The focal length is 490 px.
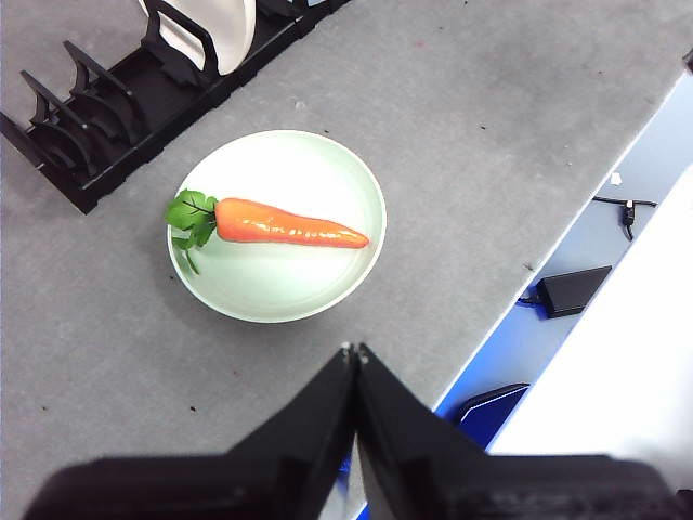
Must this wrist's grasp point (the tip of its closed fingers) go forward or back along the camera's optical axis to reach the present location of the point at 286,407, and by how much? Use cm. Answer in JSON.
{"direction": "back", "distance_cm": 3.9}

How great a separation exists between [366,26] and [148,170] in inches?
11.84

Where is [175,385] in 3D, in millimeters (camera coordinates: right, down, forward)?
(-152, 106, 420)

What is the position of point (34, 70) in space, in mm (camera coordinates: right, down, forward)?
(-371, -220, 570)

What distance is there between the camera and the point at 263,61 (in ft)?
1.82

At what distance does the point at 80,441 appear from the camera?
403mm

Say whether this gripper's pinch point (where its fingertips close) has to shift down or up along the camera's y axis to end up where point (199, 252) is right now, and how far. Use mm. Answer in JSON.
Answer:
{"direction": "up", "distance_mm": 34}

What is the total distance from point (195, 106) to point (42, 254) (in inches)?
8.25

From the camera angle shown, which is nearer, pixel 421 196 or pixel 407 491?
pixel 407 491

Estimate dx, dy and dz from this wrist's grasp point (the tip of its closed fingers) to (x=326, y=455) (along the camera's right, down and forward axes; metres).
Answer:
(-0.005, 0.007, -0.048)

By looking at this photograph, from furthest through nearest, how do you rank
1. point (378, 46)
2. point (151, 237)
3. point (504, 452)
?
point (378, 46) → point (151, 237) → point (504, 452)

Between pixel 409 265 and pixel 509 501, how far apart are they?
1.342 feet

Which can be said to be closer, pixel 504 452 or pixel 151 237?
pixel 504 452

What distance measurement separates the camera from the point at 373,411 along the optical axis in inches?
3.67

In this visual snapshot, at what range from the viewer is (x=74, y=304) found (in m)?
0.45

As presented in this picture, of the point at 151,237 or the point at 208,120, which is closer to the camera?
the point at 151,237

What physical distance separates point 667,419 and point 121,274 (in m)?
0.48

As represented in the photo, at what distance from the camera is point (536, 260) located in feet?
1.50

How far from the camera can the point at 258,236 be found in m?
0.46

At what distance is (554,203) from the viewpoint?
0.48 m

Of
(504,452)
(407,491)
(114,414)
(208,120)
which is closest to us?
(407,491)

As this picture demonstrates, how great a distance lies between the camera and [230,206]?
454 millimetres

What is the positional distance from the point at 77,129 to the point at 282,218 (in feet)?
0.79

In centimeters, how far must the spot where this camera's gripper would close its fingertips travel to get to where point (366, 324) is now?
30.6

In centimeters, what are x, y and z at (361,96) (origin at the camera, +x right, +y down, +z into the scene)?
(0.7, -18.0, 54.1)

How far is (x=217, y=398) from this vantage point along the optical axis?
0.41 m

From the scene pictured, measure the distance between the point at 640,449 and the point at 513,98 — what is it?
1.186 feet
